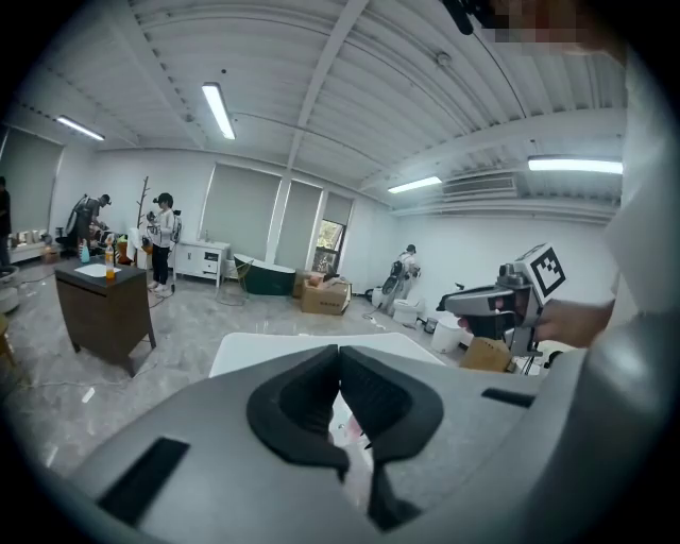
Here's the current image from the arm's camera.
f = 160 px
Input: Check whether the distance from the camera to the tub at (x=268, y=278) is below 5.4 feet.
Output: No
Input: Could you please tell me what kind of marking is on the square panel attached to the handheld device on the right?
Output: A black and white square marker pattern
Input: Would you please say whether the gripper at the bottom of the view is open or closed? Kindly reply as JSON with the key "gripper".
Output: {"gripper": "closed"}
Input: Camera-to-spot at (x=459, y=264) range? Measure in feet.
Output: 9.5 feet
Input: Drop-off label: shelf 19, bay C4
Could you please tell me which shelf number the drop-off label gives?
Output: Shelf 19
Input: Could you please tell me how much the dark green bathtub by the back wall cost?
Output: I can't tell its price from the photo.
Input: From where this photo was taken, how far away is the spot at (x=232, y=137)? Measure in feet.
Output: 5.7 feet
